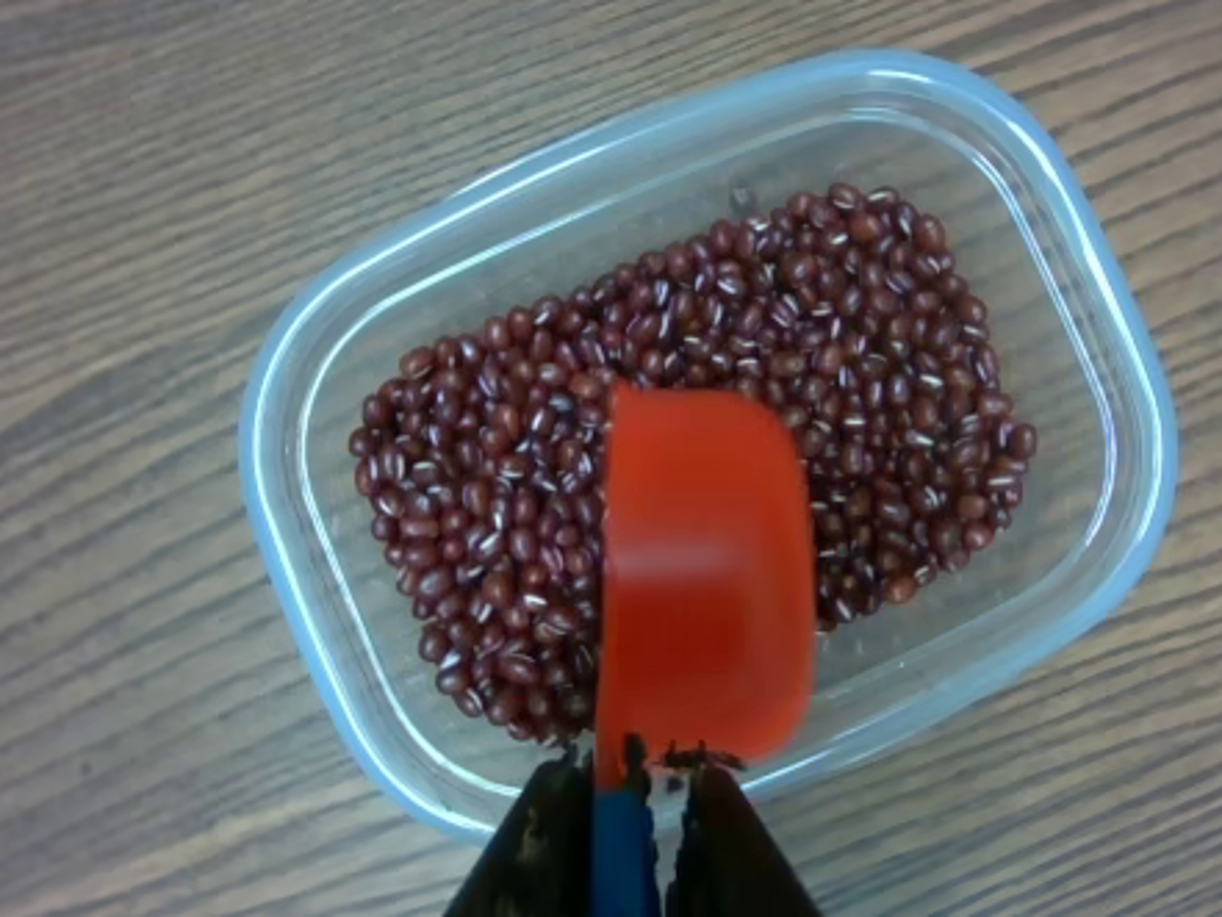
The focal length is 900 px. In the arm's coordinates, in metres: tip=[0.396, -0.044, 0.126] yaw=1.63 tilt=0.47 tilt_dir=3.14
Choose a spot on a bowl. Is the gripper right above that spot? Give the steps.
Bowl: at (874, 120)
Spot straight below the gripper: (639, 638)
Error right in the picture ≈ 0.042 m
Error up in the picture ≈ 0.105 m
Picture right, in the arm's axes = (cos(yaw), sin(yaw)) = (cos(1.63), sin(1.63)) = (-0.059, 0.998)
Picture up, in the arm's axes = (-sin(yaw), cos(yaw)) = (-0.998, -0.059)
Move = error right × picture right + error up × picture up = 0.042 × (-0.059, 0.998) + 0.105 × (-0.998, -0.059) = (-0.107, 0.036) m
Goal = tip + move = (0.396, -0.044) + (-0.107, 0.036) = (0.289, -0.008) m
Length of the move = √((-0.107)² + 0.036²) = 0.113 m
Lined up (within 0.02 m)? 0.113 ≥ 0.02, so no
